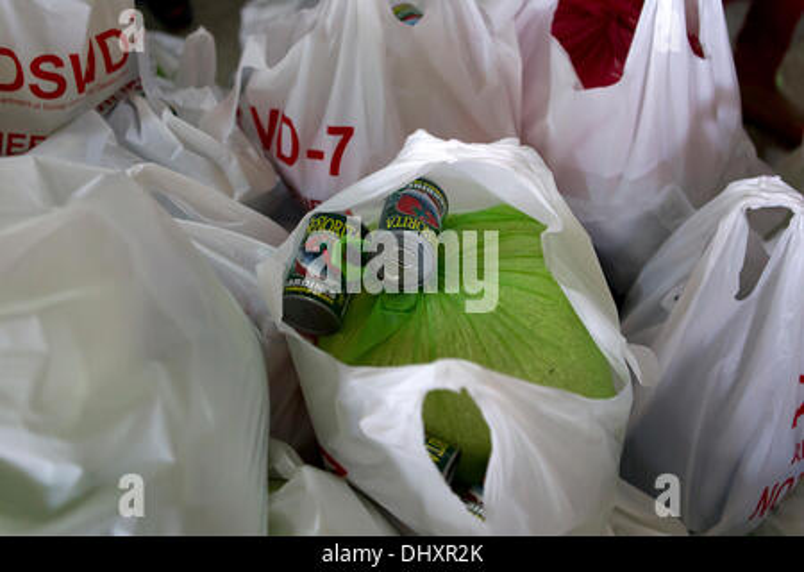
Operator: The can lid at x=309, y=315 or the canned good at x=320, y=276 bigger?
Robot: canned good
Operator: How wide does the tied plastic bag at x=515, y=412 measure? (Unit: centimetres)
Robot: 27.9
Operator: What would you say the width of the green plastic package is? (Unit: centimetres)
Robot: 19.7
